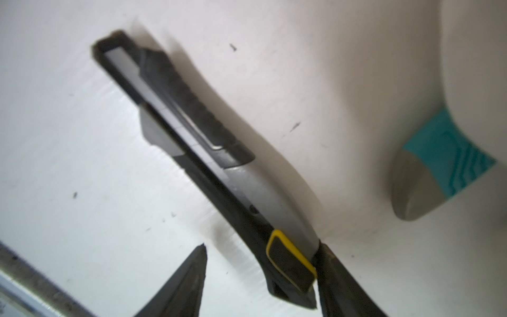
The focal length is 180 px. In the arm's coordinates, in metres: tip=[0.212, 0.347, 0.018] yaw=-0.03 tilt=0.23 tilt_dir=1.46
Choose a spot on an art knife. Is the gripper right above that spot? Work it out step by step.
Art knife: at (219, 170)
Going straight down, the gripper lands at: (258, 257)
Error right in the image ≈ -0.017 m
Error up in the image ≈ 0.047 m
Image right, in the arm's axes = (cos(yaw), sin(yaw)) = (cos(-0.03), sin(-0.03)) = (1.000, -0.030)
Image up, in the arm's axes = (-sin(yaw), cos(yaw)) = (0.030, 1.000)
Move = error right × image right + error up × image up = -0.017 × (1.000, -0.030) + 0.047 × (0.030, 1.000) = (-0.016, 0.048) m
New position = tip + move = (0.212, 0.347) + (-0.016, 0.048) = (0.196, 0.395) m
Distance to move = √((-0.016)² + 0.048²) = 0.051 m
Lined up (within 0.02 m)? 0.051 ≥ 0.02, so no
